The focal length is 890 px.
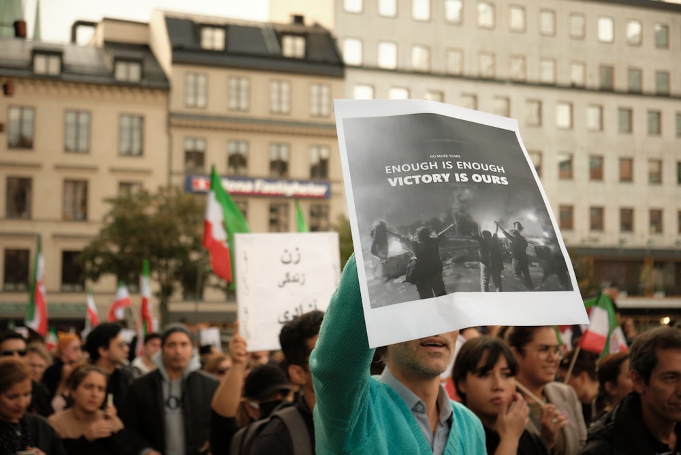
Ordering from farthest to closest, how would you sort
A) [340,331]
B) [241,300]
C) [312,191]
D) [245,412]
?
1. [312,191]
2. [241,300]
3. [245,412]
4. [340,331]

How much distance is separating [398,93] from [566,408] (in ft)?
151

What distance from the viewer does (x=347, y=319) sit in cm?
242

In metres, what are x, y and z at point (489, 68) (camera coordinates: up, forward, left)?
(9.41, 52.88, -8.86)

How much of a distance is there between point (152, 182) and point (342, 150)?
44.8 metres

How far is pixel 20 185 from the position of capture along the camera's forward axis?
4466 cm

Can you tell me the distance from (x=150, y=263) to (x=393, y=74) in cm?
1955

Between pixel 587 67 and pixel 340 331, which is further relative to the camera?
pixel 587 67

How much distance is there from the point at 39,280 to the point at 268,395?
14.1 meters

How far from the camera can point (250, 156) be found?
47594mm

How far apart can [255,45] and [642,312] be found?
1087 inches

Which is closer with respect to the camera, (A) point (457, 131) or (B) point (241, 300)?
(A) point (457, 131)

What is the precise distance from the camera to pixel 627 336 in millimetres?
14523

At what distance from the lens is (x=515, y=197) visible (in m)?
2.42

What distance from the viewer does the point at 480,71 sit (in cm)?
5266

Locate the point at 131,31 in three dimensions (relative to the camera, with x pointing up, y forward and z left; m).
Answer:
(10.86, 49.38, 11.60)

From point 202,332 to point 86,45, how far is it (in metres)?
36.6

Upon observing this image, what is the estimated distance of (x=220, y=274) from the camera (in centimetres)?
1066

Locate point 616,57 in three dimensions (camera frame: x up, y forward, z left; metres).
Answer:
(10.61, 55.81, -17.29)

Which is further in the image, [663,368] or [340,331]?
[663,368]

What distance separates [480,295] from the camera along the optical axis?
2.19 metres

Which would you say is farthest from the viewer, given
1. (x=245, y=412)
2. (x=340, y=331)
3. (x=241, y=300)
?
(x=241, y=300)

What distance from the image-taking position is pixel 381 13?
5078 cm
